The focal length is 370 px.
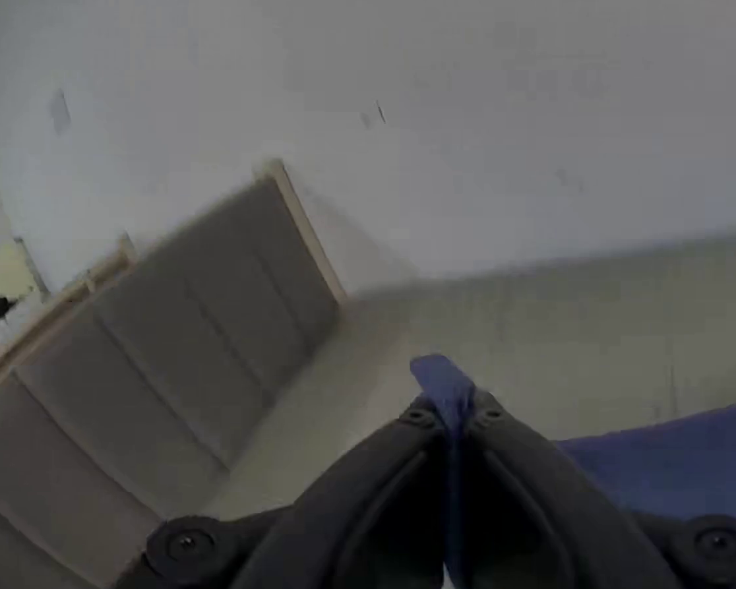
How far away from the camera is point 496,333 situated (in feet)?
1.880

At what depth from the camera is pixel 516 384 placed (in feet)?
1.539

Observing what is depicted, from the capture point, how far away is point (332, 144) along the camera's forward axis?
2.385 feet

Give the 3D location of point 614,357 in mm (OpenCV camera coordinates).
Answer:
(317, 94, 416)

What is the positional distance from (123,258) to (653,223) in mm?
1616

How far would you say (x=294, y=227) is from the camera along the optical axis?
82.9cm

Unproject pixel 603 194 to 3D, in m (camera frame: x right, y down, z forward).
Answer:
(0.417, -0.174, 0.560)

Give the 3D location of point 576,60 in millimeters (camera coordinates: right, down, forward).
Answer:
(321, -373, 449)

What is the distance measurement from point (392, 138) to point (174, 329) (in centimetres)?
51.2

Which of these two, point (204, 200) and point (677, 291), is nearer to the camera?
point (677, 291)

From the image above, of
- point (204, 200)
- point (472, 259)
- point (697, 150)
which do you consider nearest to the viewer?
point (697, 150)

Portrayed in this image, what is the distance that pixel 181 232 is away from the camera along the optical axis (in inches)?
23.68

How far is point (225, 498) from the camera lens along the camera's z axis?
0.514 m

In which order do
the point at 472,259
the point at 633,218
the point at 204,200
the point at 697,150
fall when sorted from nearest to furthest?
the point at 697,150 → the point at 633,218 → the point at 472,259 → the point at 204,200

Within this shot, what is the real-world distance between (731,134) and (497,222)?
1.591 ft

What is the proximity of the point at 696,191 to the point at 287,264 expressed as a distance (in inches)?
32.65

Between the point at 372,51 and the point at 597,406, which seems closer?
the point at 597,406

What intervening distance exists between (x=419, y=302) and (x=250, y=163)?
1.674ft

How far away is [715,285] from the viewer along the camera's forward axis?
0.399m

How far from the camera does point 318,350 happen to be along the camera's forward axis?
0.769 metres

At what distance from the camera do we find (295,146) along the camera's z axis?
764mm

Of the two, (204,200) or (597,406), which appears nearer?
(597,406)

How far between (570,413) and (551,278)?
0.307 meters
